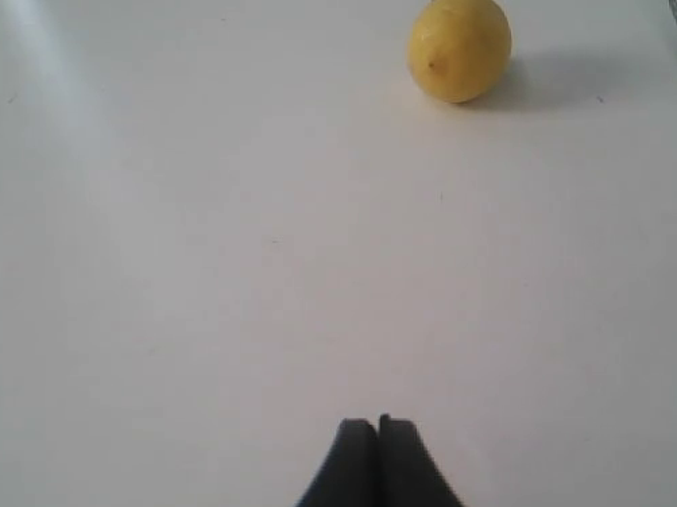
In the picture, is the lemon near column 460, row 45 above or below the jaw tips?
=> above
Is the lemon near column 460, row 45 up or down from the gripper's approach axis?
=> up
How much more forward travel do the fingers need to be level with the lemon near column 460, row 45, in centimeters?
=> ~27.0 centimeters
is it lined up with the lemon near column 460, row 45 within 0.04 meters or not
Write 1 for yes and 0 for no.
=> 0
